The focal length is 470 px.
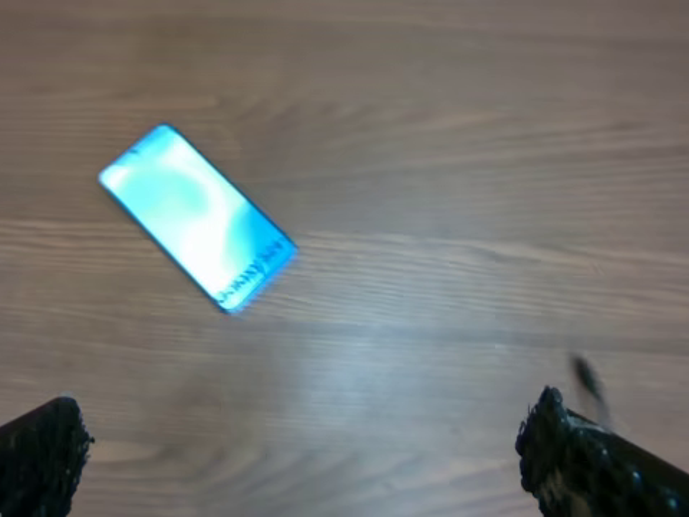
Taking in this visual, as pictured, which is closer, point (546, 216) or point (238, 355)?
point (238, 355)

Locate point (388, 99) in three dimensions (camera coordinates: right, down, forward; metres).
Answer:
(0.038, -0.140, 0.415)

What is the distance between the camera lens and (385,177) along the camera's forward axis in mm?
394

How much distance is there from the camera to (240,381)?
13.27 inches

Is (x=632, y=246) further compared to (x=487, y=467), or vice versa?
(x=632, y=246)

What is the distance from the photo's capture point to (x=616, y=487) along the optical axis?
0.074 m

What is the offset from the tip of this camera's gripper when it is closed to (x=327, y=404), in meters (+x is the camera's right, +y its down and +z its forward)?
(-0.005, 0.072, 0.245)

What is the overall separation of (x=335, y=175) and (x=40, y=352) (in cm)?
26.3

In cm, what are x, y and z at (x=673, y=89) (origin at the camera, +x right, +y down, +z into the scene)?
(30.3, -15.6, 44.9)

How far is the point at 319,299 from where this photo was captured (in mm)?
360

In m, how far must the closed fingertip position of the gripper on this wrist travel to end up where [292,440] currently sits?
0.256

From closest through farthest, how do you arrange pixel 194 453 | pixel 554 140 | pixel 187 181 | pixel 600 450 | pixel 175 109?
pixel 600 450 → pixel 194 453 → pixel 187 181 → pixel 175 109 → pixel 554 140

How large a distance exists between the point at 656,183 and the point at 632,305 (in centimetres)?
11.5

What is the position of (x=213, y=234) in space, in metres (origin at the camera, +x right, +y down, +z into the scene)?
(-0.102, -0.018, 0.356)

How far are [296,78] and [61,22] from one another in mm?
222

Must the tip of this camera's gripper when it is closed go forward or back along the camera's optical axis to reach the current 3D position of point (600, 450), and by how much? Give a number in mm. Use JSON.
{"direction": "back", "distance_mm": 18}

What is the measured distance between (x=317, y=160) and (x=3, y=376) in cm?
29.0

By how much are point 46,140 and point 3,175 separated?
0.045 m

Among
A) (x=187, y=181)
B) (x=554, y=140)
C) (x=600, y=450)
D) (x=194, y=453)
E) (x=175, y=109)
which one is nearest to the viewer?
(x=600, y=450)

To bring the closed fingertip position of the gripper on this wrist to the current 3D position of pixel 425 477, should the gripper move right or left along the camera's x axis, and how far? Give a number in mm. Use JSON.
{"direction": "right", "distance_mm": 64}

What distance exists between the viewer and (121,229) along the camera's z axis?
14.11 inches

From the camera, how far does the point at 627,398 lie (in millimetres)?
365

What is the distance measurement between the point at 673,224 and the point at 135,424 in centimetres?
45.9

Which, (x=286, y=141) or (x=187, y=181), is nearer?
(x=187, y=181)

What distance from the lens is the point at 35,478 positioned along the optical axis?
0.076 metres

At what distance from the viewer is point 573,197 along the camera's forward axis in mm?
407

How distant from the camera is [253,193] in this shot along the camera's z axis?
0.378m
